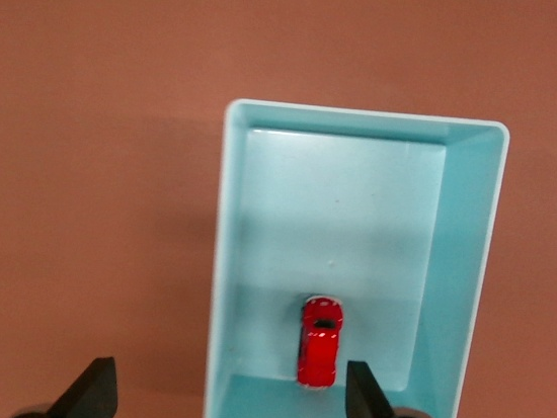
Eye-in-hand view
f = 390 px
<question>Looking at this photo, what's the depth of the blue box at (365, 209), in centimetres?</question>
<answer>44.5 centimetres</answer>
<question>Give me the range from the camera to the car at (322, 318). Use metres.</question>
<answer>0.432 metres</answer>
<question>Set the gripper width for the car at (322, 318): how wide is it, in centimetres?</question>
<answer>4.2 centimetres</answer>
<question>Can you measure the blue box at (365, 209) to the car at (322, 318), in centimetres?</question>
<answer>13.2 centimetres</answer>
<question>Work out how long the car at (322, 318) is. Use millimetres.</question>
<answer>103 millimetres</answer>
